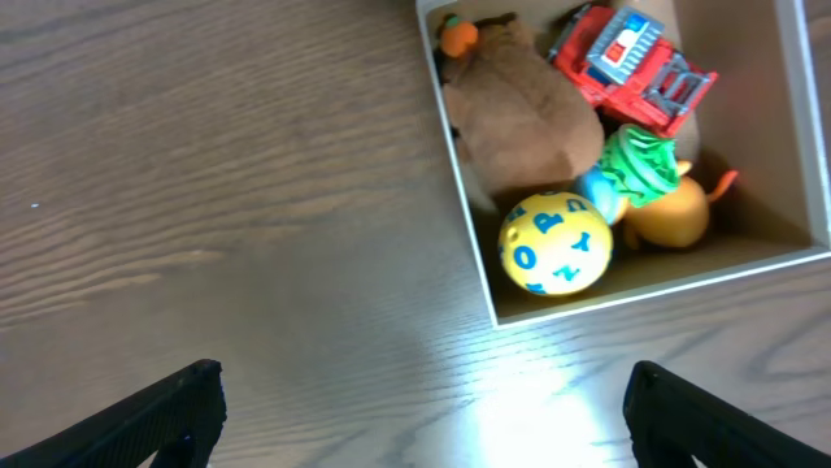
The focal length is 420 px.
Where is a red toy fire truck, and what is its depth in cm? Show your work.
Position in the image: (632, 76)
Edge pixels: (571, 22), (690, 111)
Size in pixels = √((690 − 571)² + (111 − 22)²) = 149 px
True size ≈ 9.2 cm
Distance from the camera = focal length × true size ÷ size in pixels = 420 × 9.2 ÷ 149 = 25.9 cm
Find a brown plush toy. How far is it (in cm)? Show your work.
Position in the image: (523, 117)
Edge pixels: (463, 56), (565, 180)
Size in pixels = √((565 − 463)² + (180 − 56)²) = 161 px
True size ≈ 9.4 cm
Distance from the camera = focal length × true size ÷ size in pixels = 420 × 9.4 ÷ 161 = 24.5 cm
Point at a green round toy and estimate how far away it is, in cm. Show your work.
Position in the image: (639, 154)
Edge pixels: (617, 131), (667, 193)
Size in pixels = √((667 − 617)² + (193 − 131)²) = 80 px
True size ≈ 4.6 cm
Distance from the camera = focal length × true size ÷ size in pixels = 420 × 4.6 ÷ 80 = 24.1 cm
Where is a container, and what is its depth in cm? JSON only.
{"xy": [751, 131], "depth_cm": 25.6}
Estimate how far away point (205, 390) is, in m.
0.090
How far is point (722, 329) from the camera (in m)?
0.331
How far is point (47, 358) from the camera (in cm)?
38.0
